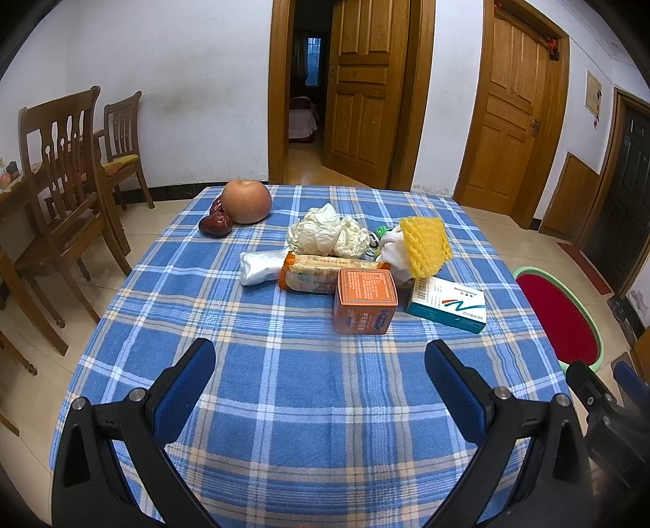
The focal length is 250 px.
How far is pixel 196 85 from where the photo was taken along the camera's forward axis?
1.121 meters

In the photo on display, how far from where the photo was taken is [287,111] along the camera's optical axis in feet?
4.720

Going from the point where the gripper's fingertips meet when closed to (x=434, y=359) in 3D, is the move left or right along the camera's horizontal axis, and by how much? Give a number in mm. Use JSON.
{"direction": "right", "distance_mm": 49}

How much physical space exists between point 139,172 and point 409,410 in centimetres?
196.7

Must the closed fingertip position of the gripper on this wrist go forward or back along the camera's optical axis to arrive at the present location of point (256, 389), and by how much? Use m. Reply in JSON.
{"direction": "forward", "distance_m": 0.047}

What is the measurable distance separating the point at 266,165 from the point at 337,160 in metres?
0.864

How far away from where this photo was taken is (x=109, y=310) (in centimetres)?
21.5

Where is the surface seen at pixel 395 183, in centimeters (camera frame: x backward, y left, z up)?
(-167.1, -53.2, 61.6)

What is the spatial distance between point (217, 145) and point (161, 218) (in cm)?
64.0

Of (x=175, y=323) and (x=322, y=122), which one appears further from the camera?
(x=322, y=122)

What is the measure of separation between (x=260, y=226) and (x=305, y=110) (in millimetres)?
3272

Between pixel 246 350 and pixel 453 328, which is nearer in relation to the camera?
pixel 246 350

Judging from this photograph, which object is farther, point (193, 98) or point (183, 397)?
point (193, 98)

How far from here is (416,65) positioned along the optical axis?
42.04 inches

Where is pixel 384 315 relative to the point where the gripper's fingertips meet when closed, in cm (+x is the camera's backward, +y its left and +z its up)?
(-7.6, -5.4, -0.5)

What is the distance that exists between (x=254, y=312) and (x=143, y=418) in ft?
0.621

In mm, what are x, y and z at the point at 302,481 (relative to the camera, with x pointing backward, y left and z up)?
(-124, 13, -145)

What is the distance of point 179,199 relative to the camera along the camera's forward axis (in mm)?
1672

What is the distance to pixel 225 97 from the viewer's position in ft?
3.969

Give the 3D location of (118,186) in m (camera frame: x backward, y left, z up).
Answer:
(-1.436, 1.645, 0.669)

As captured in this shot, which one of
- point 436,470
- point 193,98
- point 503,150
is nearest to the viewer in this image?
point 436,470

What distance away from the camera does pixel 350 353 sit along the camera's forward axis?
21.1cm

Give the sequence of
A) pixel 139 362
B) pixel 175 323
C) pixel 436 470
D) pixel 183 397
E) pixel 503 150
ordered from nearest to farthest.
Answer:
pixel 183 397 < pixel 436 470 < pixel 139 362 < pixel 175 323 < pixel 503 150

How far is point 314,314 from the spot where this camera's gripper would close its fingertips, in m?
0.113

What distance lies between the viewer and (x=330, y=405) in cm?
17.1

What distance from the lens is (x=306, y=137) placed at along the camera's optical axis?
3.046 metres

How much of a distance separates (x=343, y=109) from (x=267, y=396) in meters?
2.229
